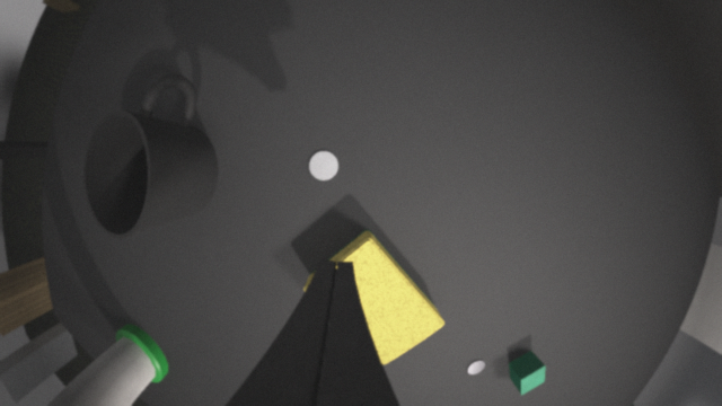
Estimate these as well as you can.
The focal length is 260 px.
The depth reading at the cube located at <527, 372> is 208 millimeters.
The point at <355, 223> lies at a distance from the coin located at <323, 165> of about 55 millimeters.
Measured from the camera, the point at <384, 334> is 192 millimeters away.
